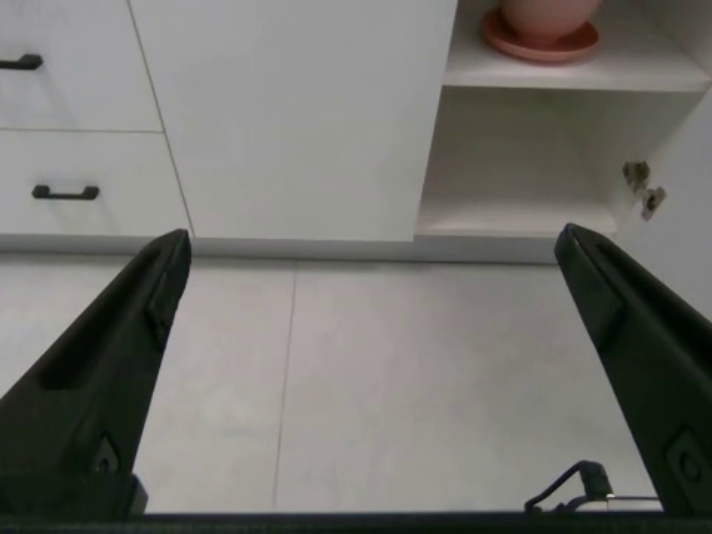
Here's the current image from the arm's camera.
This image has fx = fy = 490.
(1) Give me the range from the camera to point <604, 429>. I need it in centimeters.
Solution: 75.0cm
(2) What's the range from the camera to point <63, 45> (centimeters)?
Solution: 60.6cm
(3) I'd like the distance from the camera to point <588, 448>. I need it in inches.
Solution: 28.7in
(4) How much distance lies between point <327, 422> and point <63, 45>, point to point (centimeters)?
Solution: 61.8cm
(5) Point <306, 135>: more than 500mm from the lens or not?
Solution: yes
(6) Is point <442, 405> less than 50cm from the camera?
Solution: no
